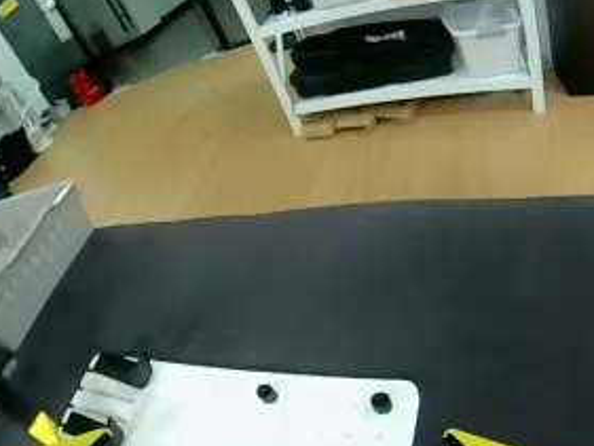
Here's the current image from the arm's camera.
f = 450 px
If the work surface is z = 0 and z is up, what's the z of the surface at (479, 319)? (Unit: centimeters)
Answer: approx. 0.0 centimetres
